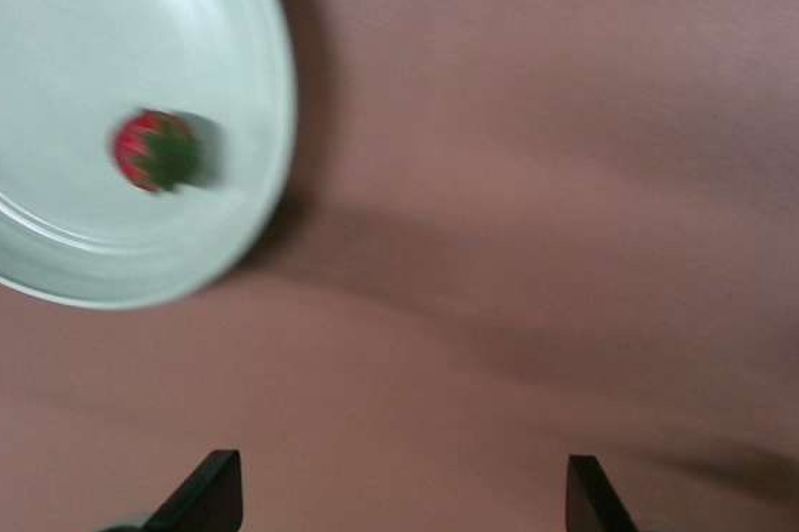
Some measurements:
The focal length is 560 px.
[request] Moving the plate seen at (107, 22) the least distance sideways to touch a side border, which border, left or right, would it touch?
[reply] left
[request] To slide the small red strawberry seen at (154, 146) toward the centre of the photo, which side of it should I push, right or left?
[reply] left
